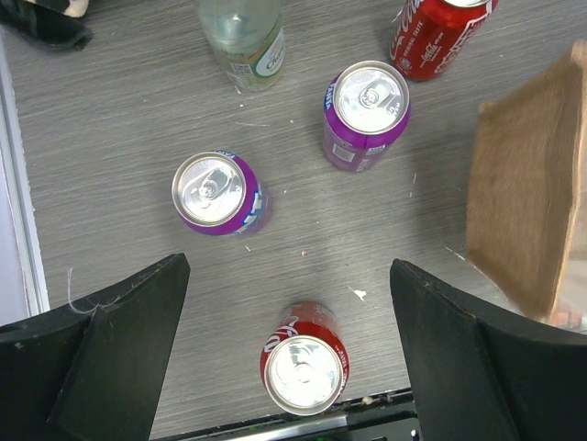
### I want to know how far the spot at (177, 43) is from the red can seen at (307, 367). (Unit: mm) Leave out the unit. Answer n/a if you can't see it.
351

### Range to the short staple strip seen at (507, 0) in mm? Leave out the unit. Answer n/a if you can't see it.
n/a

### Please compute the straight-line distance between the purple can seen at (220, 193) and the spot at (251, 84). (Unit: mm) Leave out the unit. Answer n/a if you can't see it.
148

